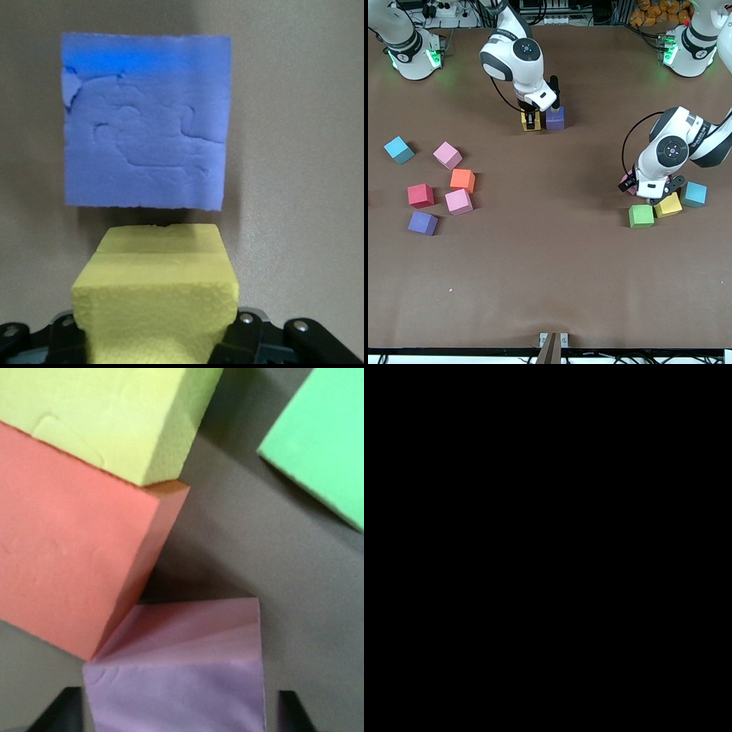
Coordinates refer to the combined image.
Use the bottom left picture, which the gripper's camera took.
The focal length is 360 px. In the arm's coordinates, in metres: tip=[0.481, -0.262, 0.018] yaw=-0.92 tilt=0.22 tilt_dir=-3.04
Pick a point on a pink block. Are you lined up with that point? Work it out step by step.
Pink block: pixel (51, 534)
Where the gripper would land: (180, 711)
Error right in the image ~ -0.031 m
Error up in the image ~ 0.088 m
Image right, in the arm's axes = (cos(yaw), sin(yaw)) = (cos(-0.92), sin(-0.92)) = (0.606, -0.796)
Image up, in the arm's axes = (-sin(yaw), cos(yaw)) = (0.796, 0.606)
Move = error right * image right + error up * image up = -0.031 * (0.606, -0.796) + 0.088 * (0.796, 0.606) = (0.051, 0.078) m
Goal = tip + move = (0.481, -0.262) + (0.051, 0.078) = (0.532, -0.184) m
Length of the move = sqrt(0.051**2 + 0.078**2) = 0.093 m
Lined up (within 0.02 m)? 0.093 >= 0.02, so no
